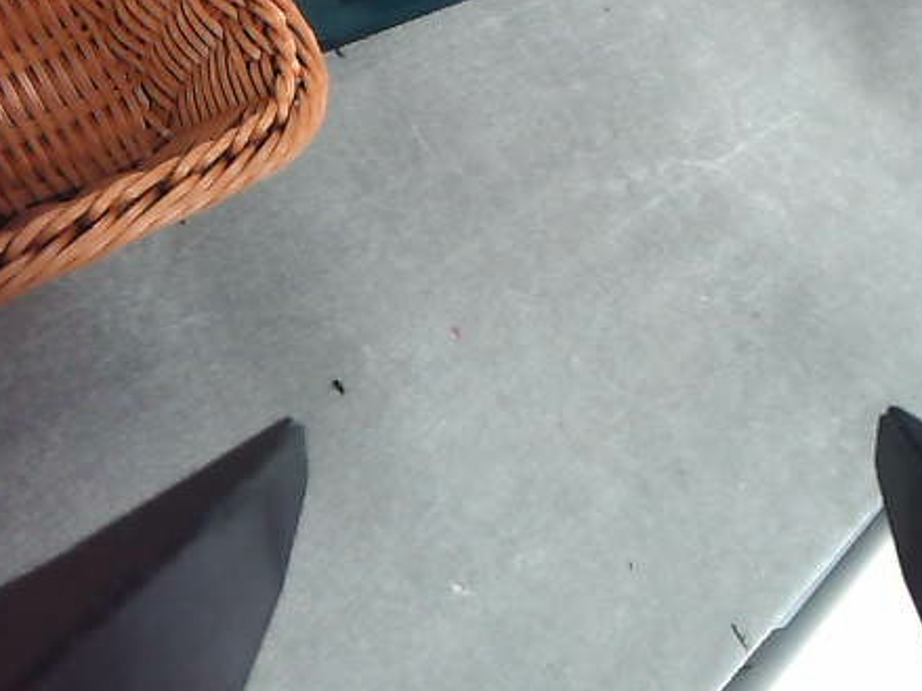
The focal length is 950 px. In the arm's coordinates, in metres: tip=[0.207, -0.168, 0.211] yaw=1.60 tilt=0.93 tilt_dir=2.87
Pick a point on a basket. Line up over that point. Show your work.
Basket: pixel (95, 61)
Spot straight below the gripper: (357, 612)
Error right in the image ≈ -0.104 m
Error up in the image ≈ 0.153 m
Image right, in the arm's axes = (cos(yaw), sin(yaw)) = (cos(1.60), sin(1.60)) = (-0.029, 1.000)
Image up, in the arm's axes = (-sin(yaw), cos(yaw)) = (-1.000, -0.029)
Move = error right × image right + error up × image up = -0.104 × (-0.029, 1.000) + 0.153 × (-1.000, -0.029) = (-0.150, -0.108) m
Goal = tip + move = (0.207, -0.168) + (-0.150, -0.108) = (0.057, -0.276) m
Distance to move = √((-0.150)² + (-0.108)²) = 0.185 m
Lined up before moving (within 0.02 m)? 0.185 ≥ 0.02, so no
